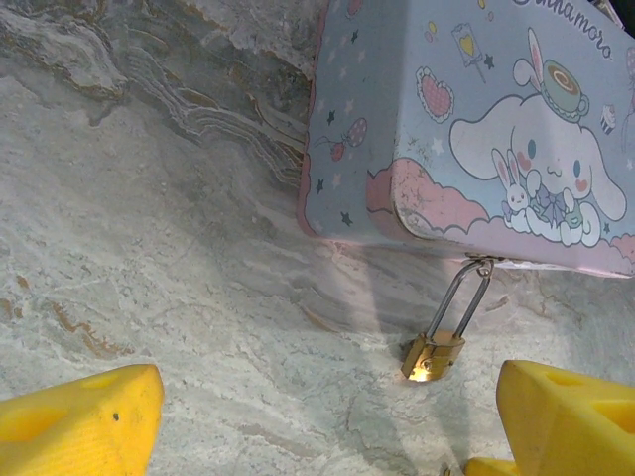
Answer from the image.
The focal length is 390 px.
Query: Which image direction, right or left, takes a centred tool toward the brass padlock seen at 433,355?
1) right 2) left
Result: 1
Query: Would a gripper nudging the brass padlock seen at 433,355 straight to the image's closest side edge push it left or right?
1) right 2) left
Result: 1
